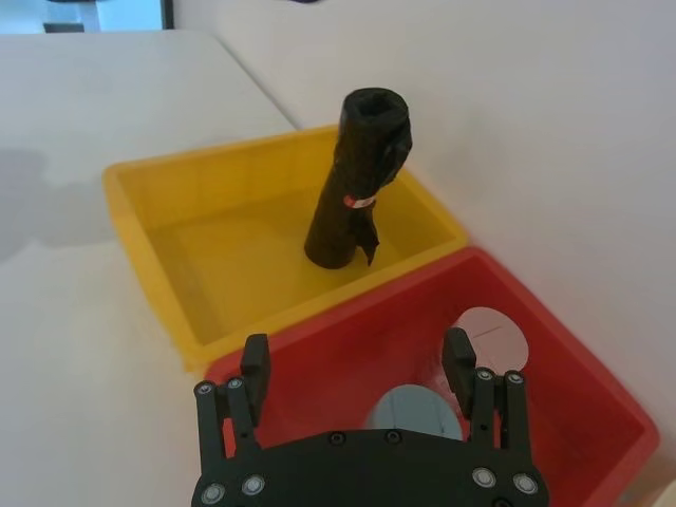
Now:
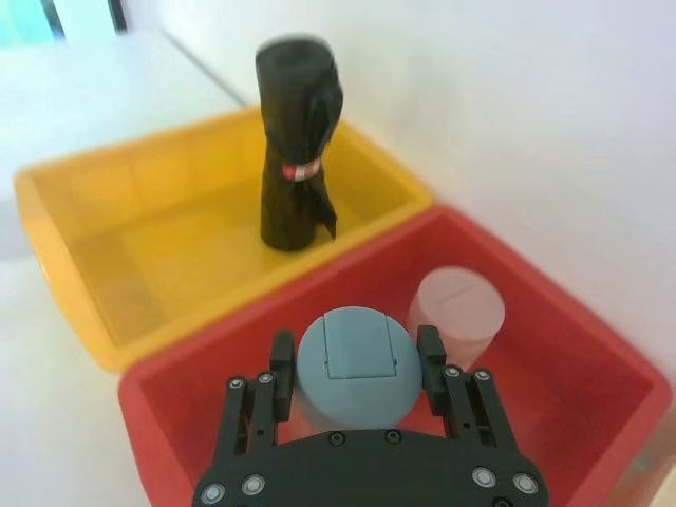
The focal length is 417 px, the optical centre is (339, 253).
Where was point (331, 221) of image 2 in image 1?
[371, 245]
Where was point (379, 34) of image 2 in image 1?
[441, 87]
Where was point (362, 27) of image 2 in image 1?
[425, 77]
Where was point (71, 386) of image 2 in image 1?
[132, 368]
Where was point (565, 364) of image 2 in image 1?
[569, 402]
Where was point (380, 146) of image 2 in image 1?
[423, 182]
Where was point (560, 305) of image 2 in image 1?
[572, 351]
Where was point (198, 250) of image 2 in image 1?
[246, 256]
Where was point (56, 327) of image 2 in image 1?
[118, 313]
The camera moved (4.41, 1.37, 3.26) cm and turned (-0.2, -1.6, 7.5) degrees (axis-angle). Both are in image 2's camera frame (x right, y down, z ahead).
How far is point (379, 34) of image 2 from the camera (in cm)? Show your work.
Match in image 1: (441, 87)
Lens distortion: small
Without the rotation = (441, 87) rotated by (0.2, 1.6, -7.5) degrees = (431, 71)
Disparity in x = 431 − 379 = 52 px
Pixels from centre = 431 − 339 = 92 px
Depth = (focal length × move right − pixels from centre × move ahead) ÷ disparity = (417 × 4.41 − 92 × 3.26) ÷ 52 = (1838.97 − 299.92) ÷ 52 = 1539.05 ÷ 52 = 29.6 cm
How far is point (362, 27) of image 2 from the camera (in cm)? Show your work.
Match in image 1: (425, 77)
Lens distortion: small
Without the rotation = (425, 77) rotated by (0.2, 1.6, -7.5) degrees = (413, 64)
Disparity in x = 413 − 362 = 51 px
Pixels from centre = 413 − 339 = 74 px
Depth = (focal length × move right − pixels from centre × move ahead) ÷ disparity = (417 × 4.41 − 74 × 3.26) ÷ 51 = (1838.97 − 241.24) ÷ 51 = 1597.73 ÷ 51 = 31.3 cm
